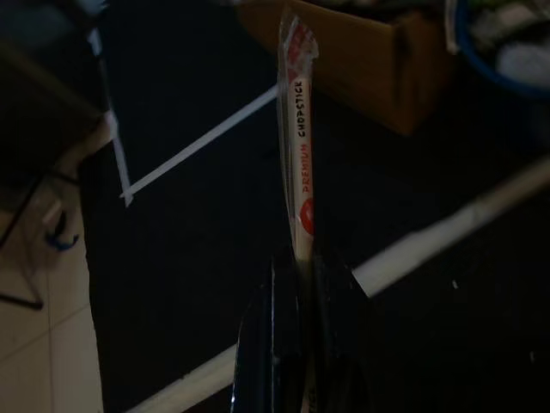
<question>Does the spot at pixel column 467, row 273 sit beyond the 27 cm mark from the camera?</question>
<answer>Yes.</answer>
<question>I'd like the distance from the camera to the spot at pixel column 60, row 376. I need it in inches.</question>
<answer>38.6</answer>
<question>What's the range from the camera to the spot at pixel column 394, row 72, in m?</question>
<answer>0.620</answer>
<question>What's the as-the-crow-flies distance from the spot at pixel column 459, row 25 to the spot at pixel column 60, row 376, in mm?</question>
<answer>1250</answer>
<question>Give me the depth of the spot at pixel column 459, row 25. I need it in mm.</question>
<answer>536</answer>
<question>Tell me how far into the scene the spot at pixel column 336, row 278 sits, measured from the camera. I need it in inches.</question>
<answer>3.3</answer>
